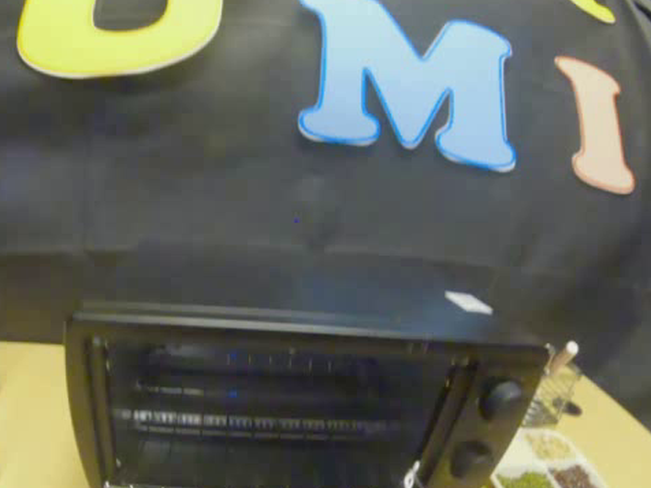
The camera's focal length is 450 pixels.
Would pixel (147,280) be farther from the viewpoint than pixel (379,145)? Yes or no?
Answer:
no
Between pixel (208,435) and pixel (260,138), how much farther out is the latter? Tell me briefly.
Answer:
Something like 24.0 centimetres.
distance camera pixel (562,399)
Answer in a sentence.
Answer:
I'd say 51.1 centimetres.
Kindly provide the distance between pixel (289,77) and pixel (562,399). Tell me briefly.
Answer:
About 63.0 centimetres.
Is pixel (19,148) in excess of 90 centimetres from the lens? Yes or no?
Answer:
no
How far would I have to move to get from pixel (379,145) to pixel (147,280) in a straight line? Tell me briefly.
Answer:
44.6 centimetres
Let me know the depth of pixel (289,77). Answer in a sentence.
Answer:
Its depth is about 61.3 centimetres.
